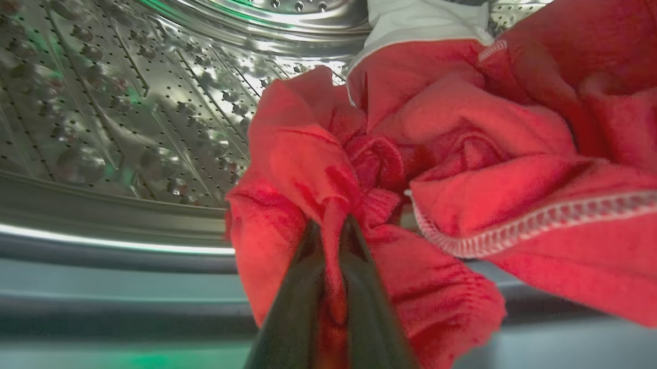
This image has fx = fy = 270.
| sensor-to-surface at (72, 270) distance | 0.11 metres |
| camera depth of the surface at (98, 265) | 0.11 metres |
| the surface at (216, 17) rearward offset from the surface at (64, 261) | 0.20 metres |
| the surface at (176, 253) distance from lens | 0.12 metres |
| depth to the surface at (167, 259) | 0.12 metres |
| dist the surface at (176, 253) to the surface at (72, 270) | 0.04 metres |
